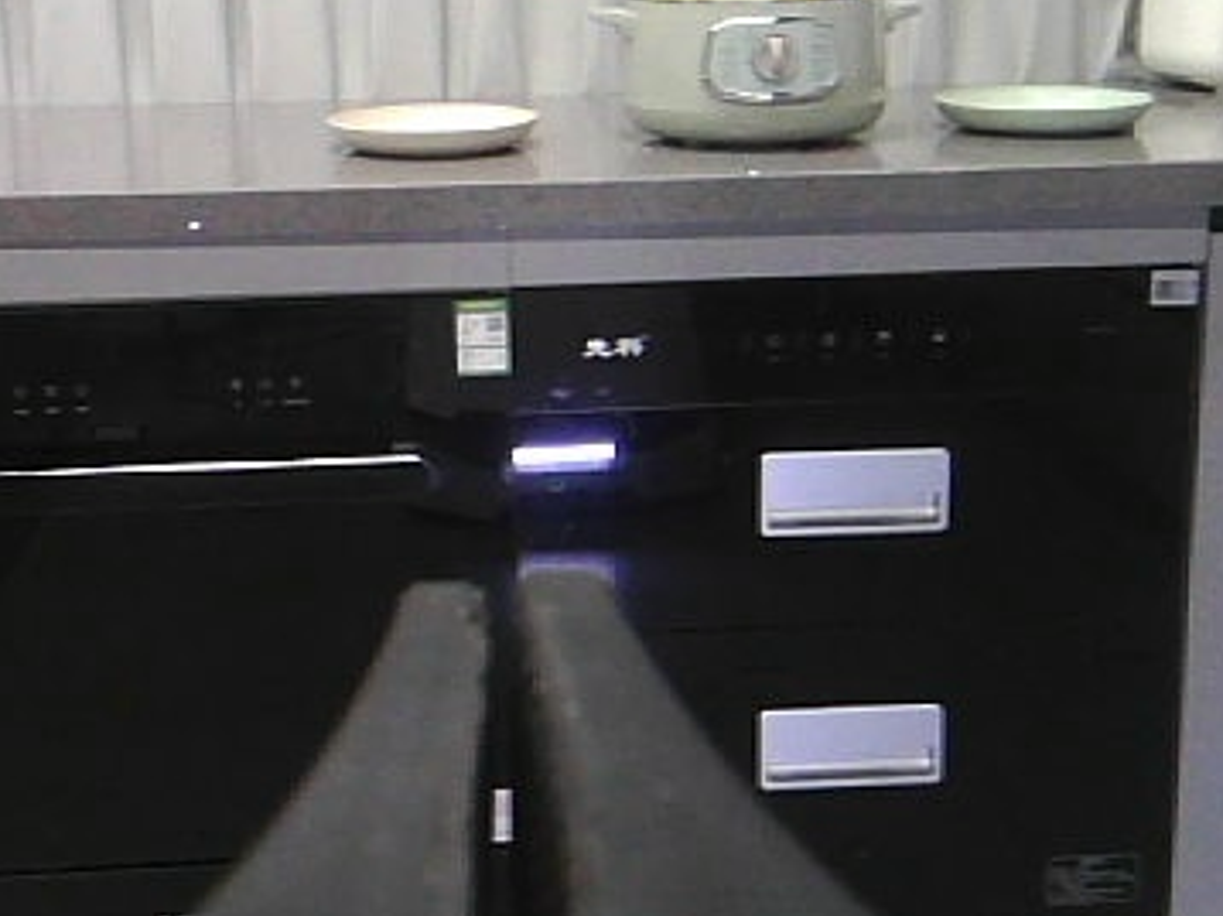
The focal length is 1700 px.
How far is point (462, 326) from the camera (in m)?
1.392
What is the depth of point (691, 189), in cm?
136.7
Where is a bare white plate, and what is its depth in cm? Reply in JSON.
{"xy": [432, 124], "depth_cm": 162.0}
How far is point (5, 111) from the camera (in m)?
1.913
